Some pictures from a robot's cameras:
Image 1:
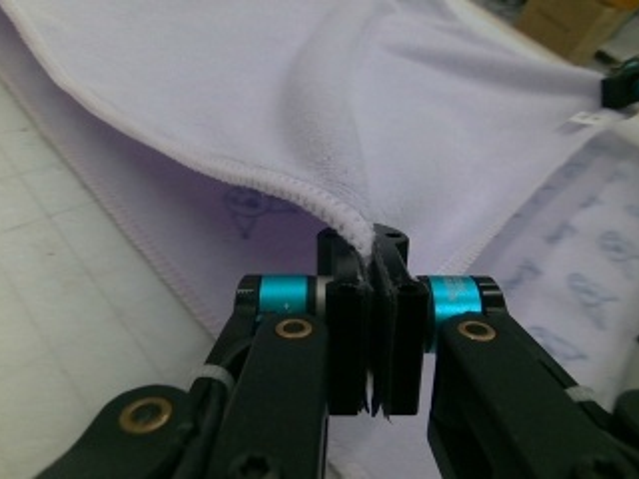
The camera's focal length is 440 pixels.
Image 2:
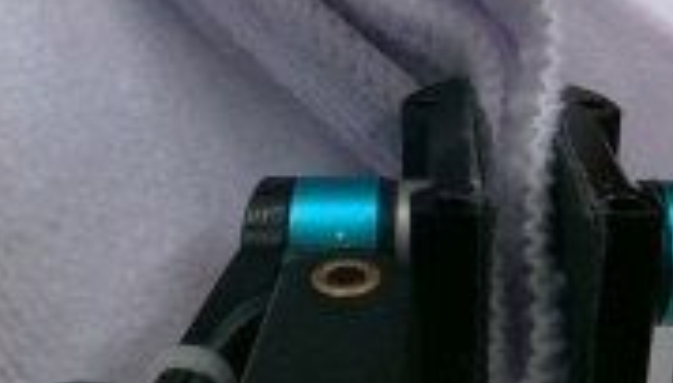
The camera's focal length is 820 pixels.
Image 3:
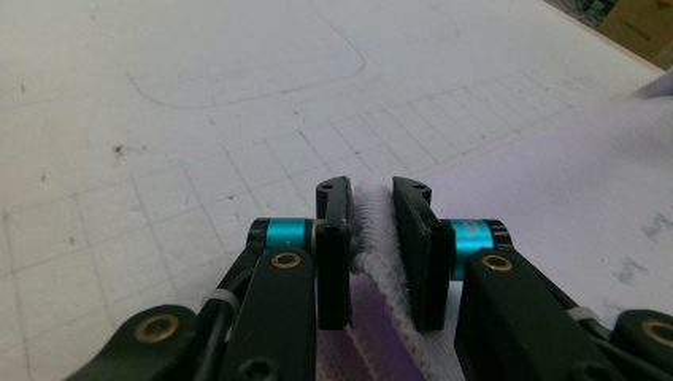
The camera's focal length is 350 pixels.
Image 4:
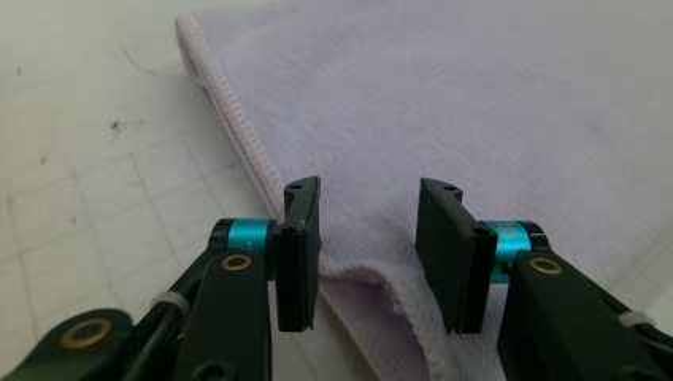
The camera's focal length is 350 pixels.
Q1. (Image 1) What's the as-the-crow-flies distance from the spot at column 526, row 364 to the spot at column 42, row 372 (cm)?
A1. approximately 12.1 cm

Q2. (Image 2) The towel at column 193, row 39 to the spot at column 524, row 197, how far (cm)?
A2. approximately 8.4 cm

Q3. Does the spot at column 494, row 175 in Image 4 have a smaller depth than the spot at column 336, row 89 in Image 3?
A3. yes

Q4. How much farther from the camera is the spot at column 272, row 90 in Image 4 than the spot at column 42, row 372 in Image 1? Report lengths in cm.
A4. 2.4 cm

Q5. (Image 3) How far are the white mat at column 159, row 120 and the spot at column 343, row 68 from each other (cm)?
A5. approximately 11.8 cm

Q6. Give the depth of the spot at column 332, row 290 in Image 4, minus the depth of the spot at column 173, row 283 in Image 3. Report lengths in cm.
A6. -2.7 cm

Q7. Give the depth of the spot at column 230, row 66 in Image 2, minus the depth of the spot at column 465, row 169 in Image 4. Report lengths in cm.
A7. 2.3 cm

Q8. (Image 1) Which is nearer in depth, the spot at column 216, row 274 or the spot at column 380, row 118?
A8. the spot at column 216, row 274

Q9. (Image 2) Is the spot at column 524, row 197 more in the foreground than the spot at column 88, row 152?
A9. yes

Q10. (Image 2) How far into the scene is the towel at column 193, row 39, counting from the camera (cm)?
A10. approximately 15.5 cm

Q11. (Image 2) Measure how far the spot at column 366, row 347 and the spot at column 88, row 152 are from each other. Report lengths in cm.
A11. approximately 8.5 cm

